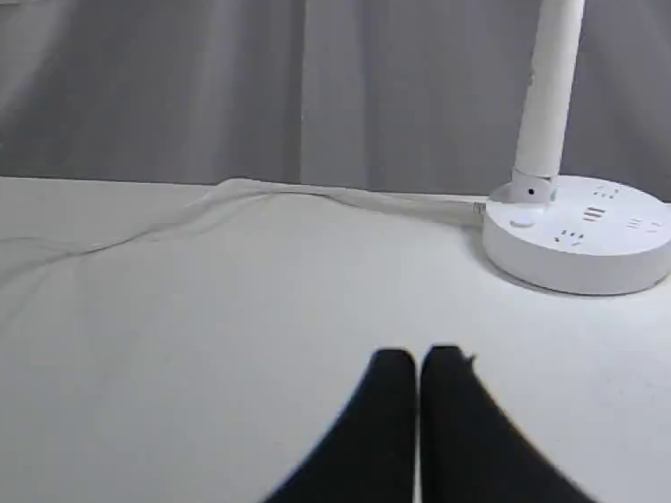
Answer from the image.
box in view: no
camera range to the lamp near (580, 233) (cm): 56.0
